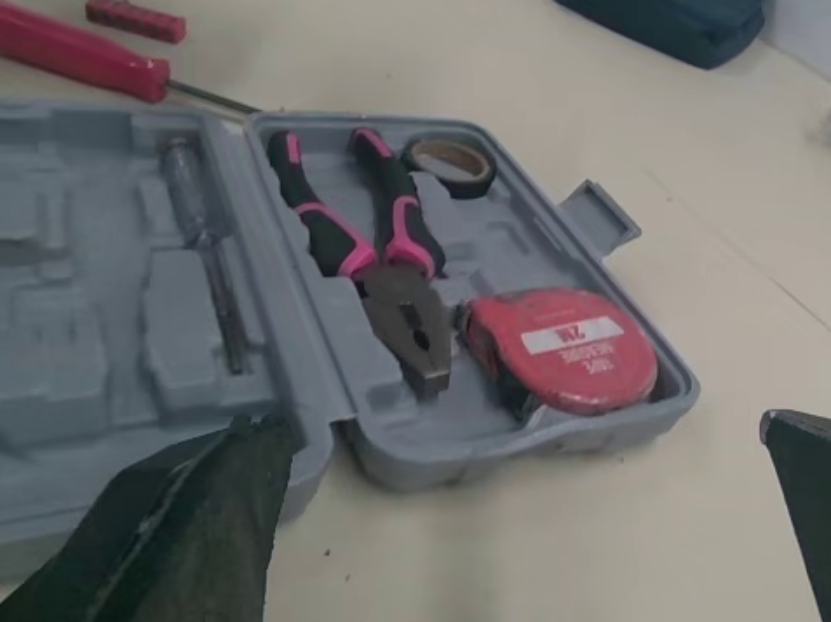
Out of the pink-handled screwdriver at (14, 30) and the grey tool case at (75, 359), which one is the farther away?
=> pink-handled screwdriver
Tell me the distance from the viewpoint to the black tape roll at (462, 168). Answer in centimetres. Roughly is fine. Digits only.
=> 32
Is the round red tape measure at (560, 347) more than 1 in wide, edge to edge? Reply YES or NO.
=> YES
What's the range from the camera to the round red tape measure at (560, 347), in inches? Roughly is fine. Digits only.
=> 9
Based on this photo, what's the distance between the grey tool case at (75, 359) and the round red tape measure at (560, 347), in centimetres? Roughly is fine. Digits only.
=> 14
